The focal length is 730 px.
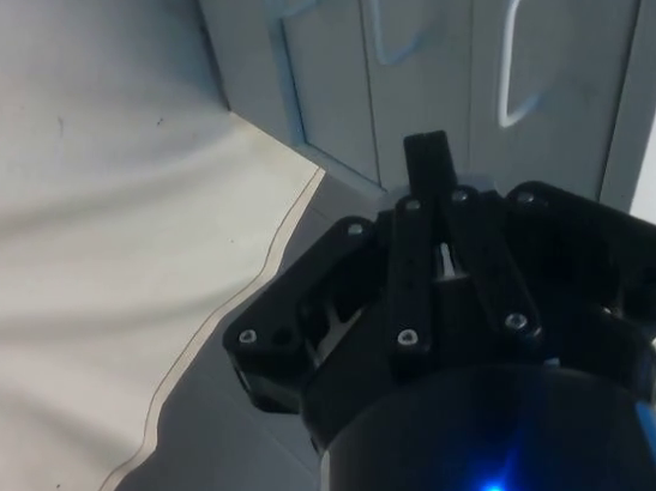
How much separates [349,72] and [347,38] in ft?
0.08

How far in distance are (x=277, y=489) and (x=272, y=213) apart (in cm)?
77.5

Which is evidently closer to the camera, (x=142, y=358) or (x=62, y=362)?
(x=62, y=362)

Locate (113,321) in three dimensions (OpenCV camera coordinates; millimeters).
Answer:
(-180, 64, 616)

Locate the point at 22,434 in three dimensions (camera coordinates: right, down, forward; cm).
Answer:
(-25.3, 15.7, 60.6)

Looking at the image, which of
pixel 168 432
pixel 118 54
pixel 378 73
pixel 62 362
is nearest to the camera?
pixel 378 73

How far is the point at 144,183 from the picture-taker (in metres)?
0.57

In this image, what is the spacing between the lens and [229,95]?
569 millimetres

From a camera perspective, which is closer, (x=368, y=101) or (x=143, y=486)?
(x=368, y=101)

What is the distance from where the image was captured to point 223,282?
688 millimetres

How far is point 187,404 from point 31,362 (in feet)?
2.85

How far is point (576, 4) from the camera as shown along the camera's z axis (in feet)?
0.94

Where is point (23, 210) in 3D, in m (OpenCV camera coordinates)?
(-0.210, -0.024, 0.509)

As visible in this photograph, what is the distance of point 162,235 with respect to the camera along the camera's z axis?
608 millimetres

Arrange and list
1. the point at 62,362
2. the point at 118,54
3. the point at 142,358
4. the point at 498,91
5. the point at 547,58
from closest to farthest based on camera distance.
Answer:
the point at 547,58, the point at 498,91, the point at 118,54, the point at 62,362, the point at 142,358

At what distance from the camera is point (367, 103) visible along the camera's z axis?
1.439 feet

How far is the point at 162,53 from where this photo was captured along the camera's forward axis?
0.53 meters

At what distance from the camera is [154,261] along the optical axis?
615 mm

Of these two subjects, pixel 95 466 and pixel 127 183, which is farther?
pixel 95 466

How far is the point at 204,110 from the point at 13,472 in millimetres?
346

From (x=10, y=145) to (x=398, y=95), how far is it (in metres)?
0.26

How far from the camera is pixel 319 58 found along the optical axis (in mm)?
450

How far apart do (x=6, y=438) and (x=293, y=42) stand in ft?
1.30
